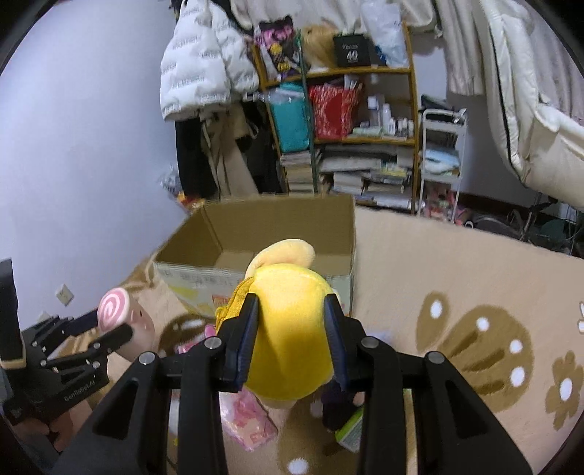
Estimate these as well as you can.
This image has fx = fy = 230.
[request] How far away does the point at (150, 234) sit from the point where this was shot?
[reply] Approx. 115.1 cm.
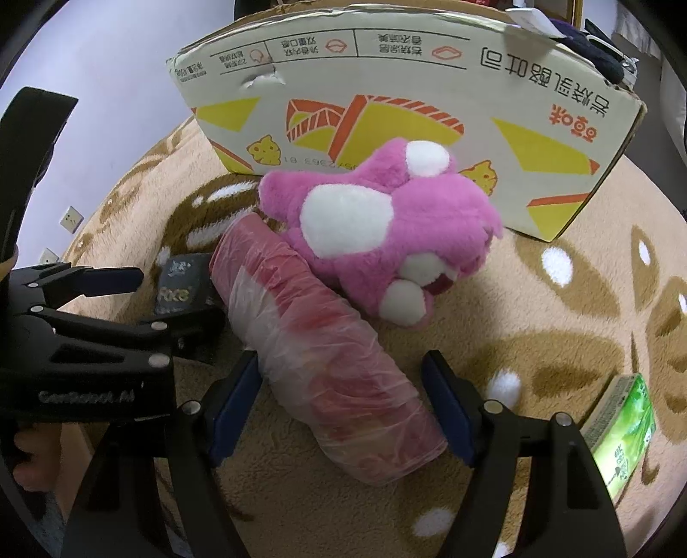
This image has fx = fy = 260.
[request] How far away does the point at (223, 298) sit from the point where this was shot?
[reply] Approx. 12.6 cm.
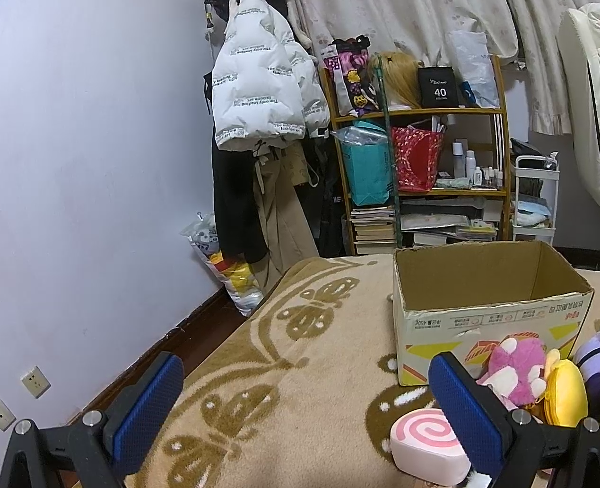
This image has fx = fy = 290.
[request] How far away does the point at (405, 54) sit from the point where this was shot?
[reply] Approx. 95.7 cm.
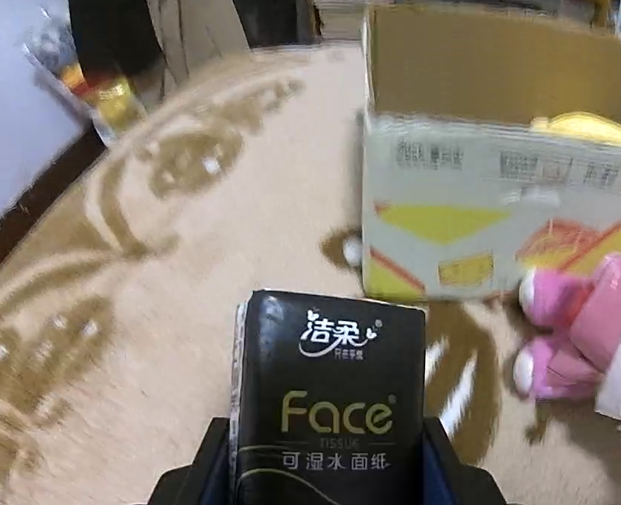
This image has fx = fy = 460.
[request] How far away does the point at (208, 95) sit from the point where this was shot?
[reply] Approx. 47.0 cm.
